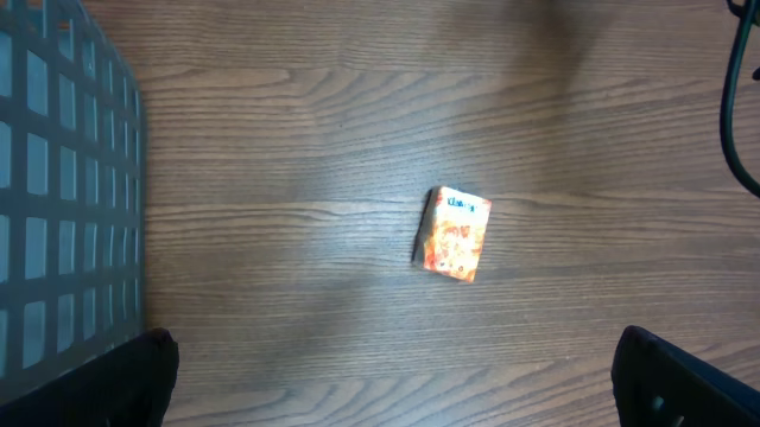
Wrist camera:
Query: Width of the orange box please.
A) 55mm B) 121mm C) 180mm D) 82mm
Result: A
